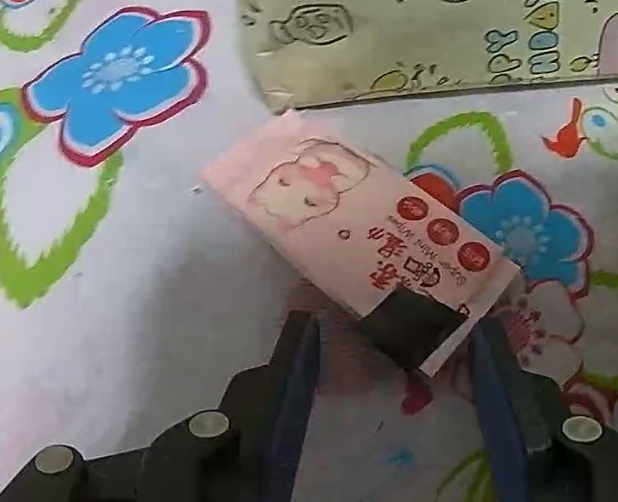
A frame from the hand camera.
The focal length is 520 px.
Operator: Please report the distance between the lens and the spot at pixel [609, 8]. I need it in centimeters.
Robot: 13.4 centimeters.
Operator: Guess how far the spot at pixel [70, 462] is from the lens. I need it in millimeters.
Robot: 72 millimeters.
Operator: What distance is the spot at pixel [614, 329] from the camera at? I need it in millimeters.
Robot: 125 millimeters.
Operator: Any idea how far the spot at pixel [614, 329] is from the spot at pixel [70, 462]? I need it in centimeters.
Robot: 13.2 centimeters.
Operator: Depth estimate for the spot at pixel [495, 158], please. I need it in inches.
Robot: 6.2 inches.
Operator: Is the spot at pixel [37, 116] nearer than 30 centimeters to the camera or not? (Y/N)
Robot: Y.
